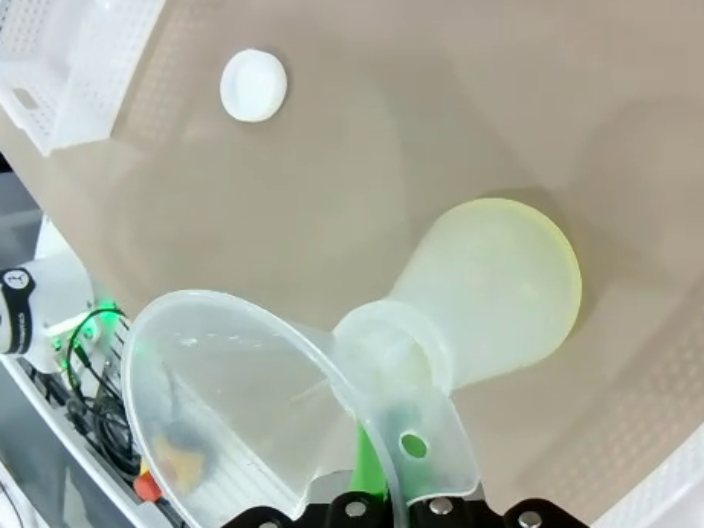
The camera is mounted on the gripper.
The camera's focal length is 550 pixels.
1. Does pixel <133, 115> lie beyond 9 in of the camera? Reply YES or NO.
YES
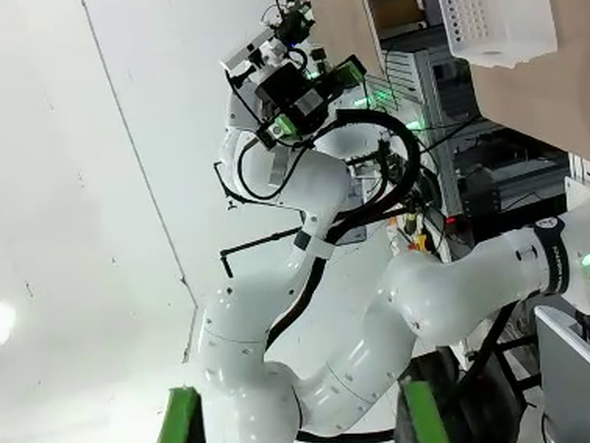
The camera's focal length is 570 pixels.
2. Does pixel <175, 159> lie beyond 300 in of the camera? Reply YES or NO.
NO
